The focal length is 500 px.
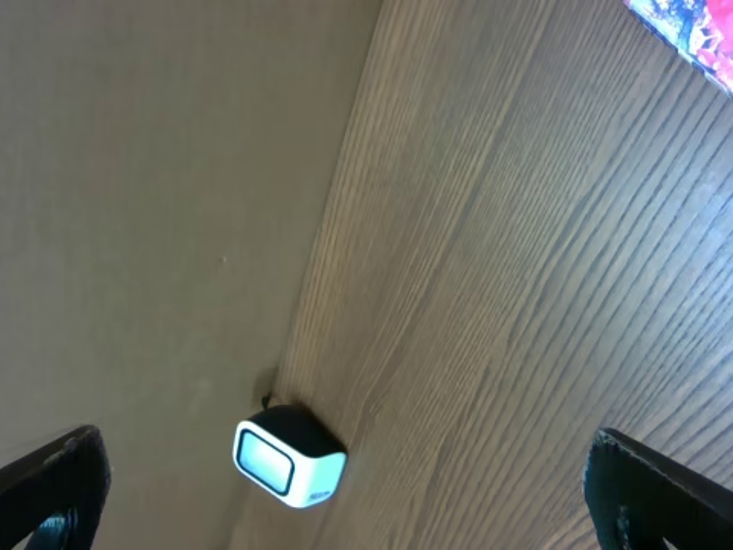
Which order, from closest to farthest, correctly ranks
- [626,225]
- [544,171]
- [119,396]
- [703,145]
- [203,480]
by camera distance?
1. [703,145]
2. [626,225]
3. [544,171]
4. [119,396]
5. [203,480]

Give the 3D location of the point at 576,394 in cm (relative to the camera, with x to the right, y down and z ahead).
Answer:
(16.3, 9.3, 39.2)

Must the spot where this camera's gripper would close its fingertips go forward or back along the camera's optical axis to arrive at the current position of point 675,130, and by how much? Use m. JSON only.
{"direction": "forward", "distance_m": 0.223}

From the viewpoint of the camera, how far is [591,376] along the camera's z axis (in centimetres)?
38.1

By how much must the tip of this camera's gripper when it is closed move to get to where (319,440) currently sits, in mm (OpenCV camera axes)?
(-54, 170, 515)

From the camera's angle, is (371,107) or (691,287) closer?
(691,287)

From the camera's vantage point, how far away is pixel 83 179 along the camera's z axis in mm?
381

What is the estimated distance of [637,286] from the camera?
34.9cm

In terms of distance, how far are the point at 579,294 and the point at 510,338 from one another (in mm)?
72

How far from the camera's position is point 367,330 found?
0.550 metres

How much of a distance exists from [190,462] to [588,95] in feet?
2.152

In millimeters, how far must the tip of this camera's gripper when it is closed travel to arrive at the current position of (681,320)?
318

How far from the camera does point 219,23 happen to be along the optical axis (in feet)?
1.253

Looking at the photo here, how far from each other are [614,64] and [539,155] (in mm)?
75

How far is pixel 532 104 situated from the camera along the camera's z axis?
38.1 cm

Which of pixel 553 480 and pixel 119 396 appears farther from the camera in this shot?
pixel 119 396

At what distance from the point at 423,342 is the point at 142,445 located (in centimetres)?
38.1

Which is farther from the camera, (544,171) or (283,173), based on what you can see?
(283,173)

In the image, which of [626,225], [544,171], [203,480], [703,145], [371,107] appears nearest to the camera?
[703,145]

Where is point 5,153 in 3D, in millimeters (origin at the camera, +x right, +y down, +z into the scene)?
(-256, -86, 336)

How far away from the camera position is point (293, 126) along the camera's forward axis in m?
0.483

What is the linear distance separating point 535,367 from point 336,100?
0.316 meters

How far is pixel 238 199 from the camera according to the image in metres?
0.491

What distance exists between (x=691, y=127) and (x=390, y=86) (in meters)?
0.256

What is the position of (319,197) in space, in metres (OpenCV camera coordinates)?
(-0.053, -0.087, 0.561)

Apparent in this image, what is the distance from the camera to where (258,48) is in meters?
0.414

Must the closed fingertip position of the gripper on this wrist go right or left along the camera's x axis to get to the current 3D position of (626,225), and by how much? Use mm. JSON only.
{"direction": "right", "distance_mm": 183}
